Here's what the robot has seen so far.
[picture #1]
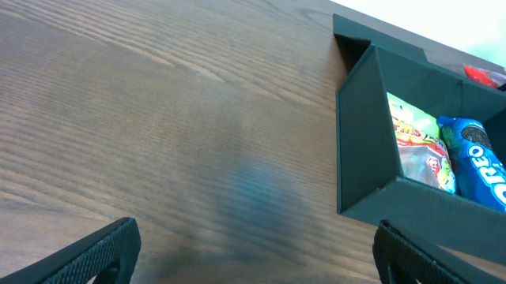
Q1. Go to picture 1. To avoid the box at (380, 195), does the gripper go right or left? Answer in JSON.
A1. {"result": "left"}

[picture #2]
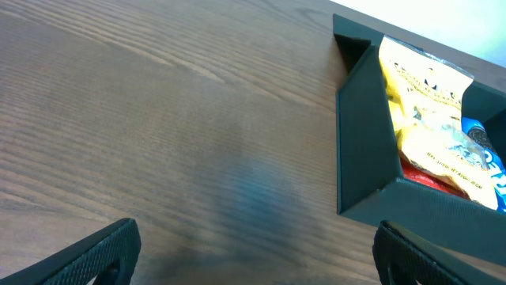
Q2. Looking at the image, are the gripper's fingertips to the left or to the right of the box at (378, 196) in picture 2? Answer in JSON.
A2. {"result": "left"}

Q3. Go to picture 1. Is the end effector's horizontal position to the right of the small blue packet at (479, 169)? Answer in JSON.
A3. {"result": false}

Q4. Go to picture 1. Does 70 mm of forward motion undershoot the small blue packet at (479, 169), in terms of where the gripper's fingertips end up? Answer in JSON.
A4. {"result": true}

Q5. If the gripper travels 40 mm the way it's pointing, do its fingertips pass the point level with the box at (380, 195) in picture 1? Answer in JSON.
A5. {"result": false}

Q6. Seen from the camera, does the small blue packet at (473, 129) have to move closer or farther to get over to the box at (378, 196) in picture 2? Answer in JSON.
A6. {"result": "closer"}

